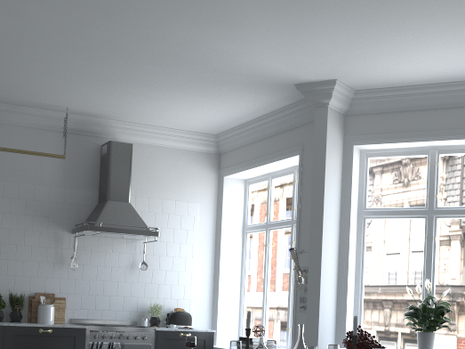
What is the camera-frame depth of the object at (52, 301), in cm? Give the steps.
Edges: (28, 308), (65, 308)
Physical size parallel to the image plane ≈ 41.5 cm
Size in the image = 65 − 28 = 37 px
Focal length ≈ 790 px
Distance = focal length × physical size / size in the image = 790 × 41.5 / 37 = 886.1 cm
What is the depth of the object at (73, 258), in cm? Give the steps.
Edges: (75, 236), (75, 269)
Physical size parallel to the image plane ≈ 37.4 cm
Size in the image = 269 − 236 = 33 px
Distance = focal length × physical size / size in the image = 790 × 37.4 / 33 = 895.3 cm
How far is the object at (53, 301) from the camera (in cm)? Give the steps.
Edges: (28, 310), (65, 310)
Physical size parallel to the image plane ≈ 40.6 cm
Size in the image = 65 − 28 = 37 px
Distance = focal length × physical size / size in the image = 790 × 40.6 / 37 = 866.9 cm
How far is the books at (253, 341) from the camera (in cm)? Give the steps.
Edges: (238, 339), (267, 342)
Physical size parallel to the image plane ≈ 31.9 cm
Size in the image = √((267 − 238)² + (342 − 339)²) = 29 px
Distance = focal length × physical size / size in the image = 790 × 31.9 / 29 = 869.0 cm
